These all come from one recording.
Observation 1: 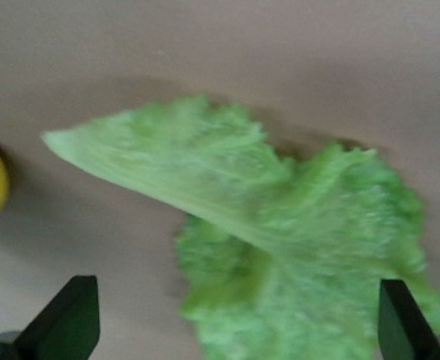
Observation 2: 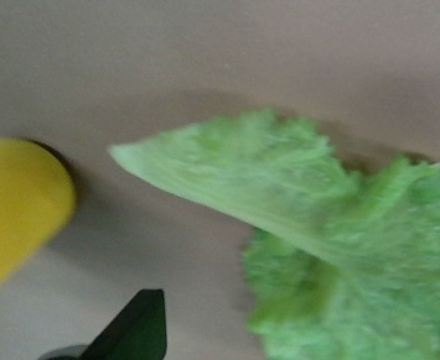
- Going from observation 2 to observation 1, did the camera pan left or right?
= right
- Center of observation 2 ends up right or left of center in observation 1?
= left
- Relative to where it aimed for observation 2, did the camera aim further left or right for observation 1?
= right
